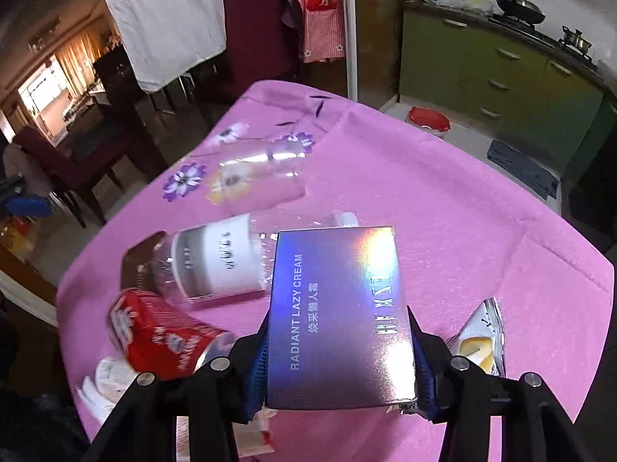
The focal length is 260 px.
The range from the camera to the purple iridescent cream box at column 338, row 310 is 9.6 centimetres.
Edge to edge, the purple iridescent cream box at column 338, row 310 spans 5.2 centimetres.
